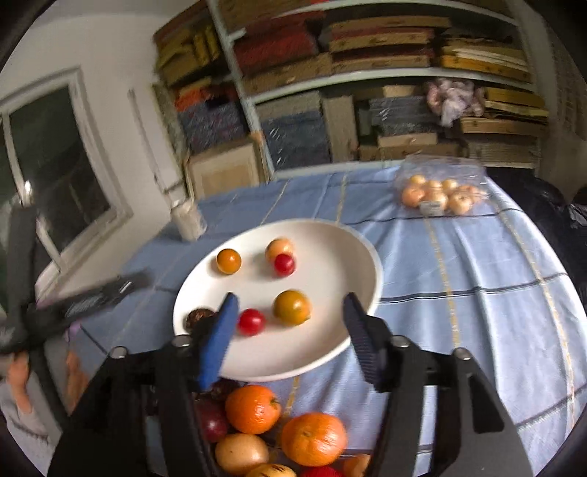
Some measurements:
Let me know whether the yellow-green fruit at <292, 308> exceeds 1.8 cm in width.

Yes

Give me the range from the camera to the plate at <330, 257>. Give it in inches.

Maybe 11.8 in.

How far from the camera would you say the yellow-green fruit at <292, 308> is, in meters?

About 0.212 m.

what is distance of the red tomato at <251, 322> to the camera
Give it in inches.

I'd estimate 8.5 in.

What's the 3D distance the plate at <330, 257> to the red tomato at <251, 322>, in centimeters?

It comes to 14.0 cm.

